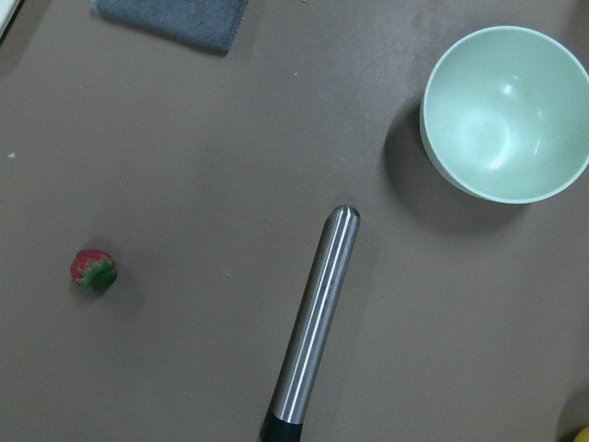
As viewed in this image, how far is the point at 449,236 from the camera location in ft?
1.179

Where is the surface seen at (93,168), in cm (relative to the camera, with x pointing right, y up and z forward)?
(-16.8, 4.3, 35.3)

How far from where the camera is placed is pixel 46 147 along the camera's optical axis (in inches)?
13.89

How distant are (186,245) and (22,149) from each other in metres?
0.158

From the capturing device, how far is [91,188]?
35.1 centimetres

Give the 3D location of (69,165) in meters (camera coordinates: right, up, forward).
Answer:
(-0.187, 0.045, 0.352)

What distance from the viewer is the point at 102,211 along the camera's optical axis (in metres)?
0.350

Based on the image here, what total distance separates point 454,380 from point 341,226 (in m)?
0.158

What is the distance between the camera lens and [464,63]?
13.18 inches

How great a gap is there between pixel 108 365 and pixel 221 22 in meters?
0.295

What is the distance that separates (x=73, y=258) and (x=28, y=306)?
0.052 meters

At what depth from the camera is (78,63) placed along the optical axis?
14.15 inches

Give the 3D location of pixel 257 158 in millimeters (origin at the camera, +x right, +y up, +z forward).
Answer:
(-32, 51, 359)

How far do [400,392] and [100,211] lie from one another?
0.943ft

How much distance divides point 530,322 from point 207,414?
277mm

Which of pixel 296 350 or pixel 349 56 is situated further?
pixel 349 56

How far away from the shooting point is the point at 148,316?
345 mm

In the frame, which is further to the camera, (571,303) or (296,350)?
(571,303)

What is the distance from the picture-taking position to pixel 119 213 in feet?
1.151

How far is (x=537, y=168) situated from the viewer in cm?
33.9
